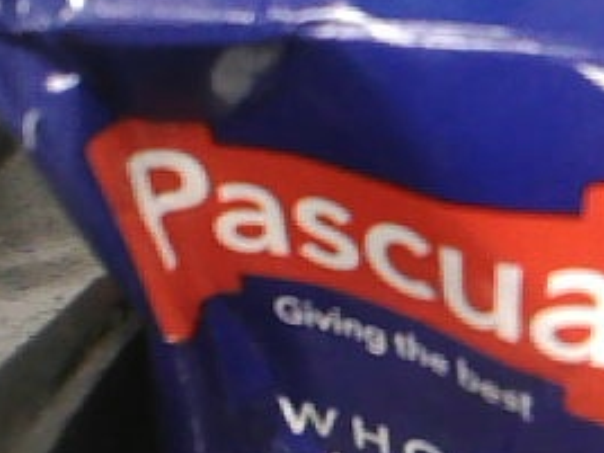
Q1. Give the depth of the surface at column 163, row 375 relative to the camera. Report lengths in cm. Round it. Say it as you would aloud.
A1. ten centimetres

Q2. Is the surface at column 512, row 3 nearer the camera than the surface at column 253, row 345 is? Return a boolean.
A2. true

Q3. How far are the surface at column 409, row 129 and the surface at column 163, row 375 from each other? Report lengths in cm. Round it. Say it as you would aloud.
A3. four centimetres

Q4. What's the depth to the surface at column 494, row 395? Report lengths in cm. Round it. Say it as you would aloud.
A4. nine centimetres

Q5. In this picture, how far from the camera is the surface at column 409, row 129? Report lengths in cm. Round it. Say it as you would aloud.
A5. seven centimetres

Q6. depth of the surface at column 481, row 253
Report lengths in cm. Round it. Say it as you would aloud.
A6. eight centimetres

Q7. Compute the depth of the surface at column 454, row 217 in camera coordinates. Report lengths in cm. Round it. Say it as you would aloud.
A7. eight centimetres

